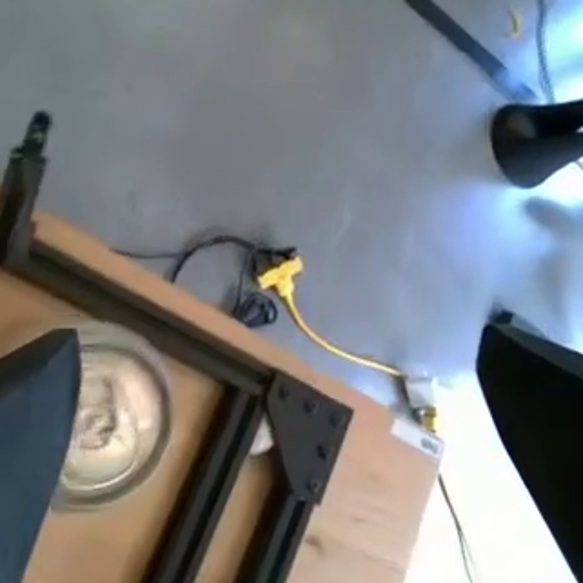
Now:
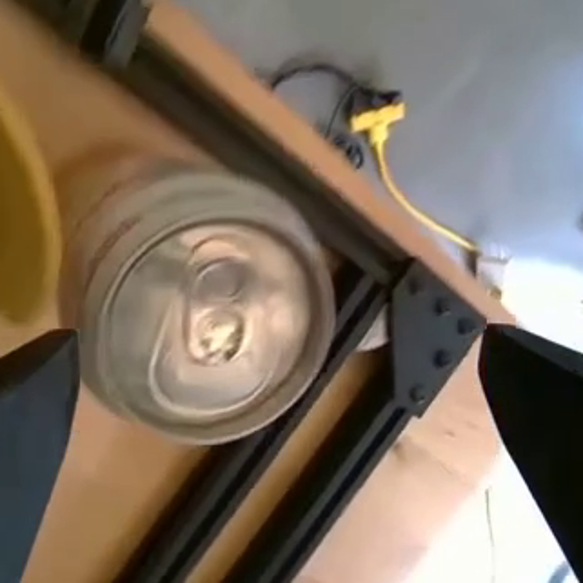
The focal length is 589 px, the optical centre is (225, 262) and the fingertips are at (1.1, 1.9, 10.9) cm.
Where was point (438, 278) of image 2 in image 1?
[299, 382]
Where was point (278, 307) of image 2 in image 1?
[136, 405]
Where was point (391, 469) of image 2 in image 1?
[314, 562]
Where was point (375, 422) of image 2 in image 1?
[282, 517]
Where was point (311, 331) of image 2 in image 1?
[165, 423]
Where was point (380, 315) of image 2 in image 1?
[262, 422]
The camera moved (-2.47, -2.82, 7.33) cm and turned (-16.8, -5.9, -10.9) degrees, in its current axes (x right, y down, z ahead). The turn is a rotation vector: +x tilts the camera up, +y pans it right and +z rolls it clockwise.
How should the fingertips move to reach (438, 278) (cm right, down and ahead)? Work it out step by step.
Match in image 1: (299, 382)
Lens distortion: small
With the camera's turn undone = (299, 382) rotated by (16.8, 5.9, 10.9) degrees = (352, 227)
Disparity in x = 352 - 438 = -86 px
Pixels from centre = 352 - 225 = 127 px
Depth = (focal length * move right - pixels from centre * move ahead) / disparity = (589 * (-2.47) - 127 * 7.33) / (-86) = (-1454.83 - 930.91) / (-86) = -2385.74 / (-86) = 27.7 cm
Right of the camera = (x - centre x) * depth / focal length = (438 - 225) * 27.7 / 589 = 10.0 cm
Down from the camera = (y - centre y) * depth / focal length = (278 - 262) * 27.7 / 589 = 0.8 cm
From the fingertips = (right, down, depth) - fingertips = (10.0, 0.8, 27.7) - (1.1, 1.9, 10.9) = (8.9, -1.1, 16.8) cm
Would the fingertips close on that exact spot? no
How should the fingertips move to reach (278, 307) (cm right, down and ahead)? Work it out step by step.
Match in image 1: (136, 405)
Lens distortion: small
With the camera's turn undone = (136, 405) rotated by (16.8, 5.9, 10.9) degrees = (190, 217)
Disparity in y = 217 - 307 = -90 px
Pixels from centre = 217 - 262 = -45 px
Depth = (focal length * move down - pixels from centre * move ahead) / disparity = (589 * (-2.82) - (-45) * 7.33) / (-90) = (-1660.98 - (-329.85)) / (-90) = -1331.13 / (-90) = 14.8 cm
Right of the camera = (x - centre x) * depth / focal length = (278 - 225) * 14.8 / 589 = 1.3 cm
Down from the camera = (y - centre y) * depth / focal length = (307 - 262) * 14.8 / 589 = 1.1 cm
From the fingertips = (right, down, depth) - fingertips = (1.3, 1.1, 14.8) - (1.1, 1.9, 10.9) = (0.2, -0.8, 3.9) cm
Would the fingertips close on that exact spot? no
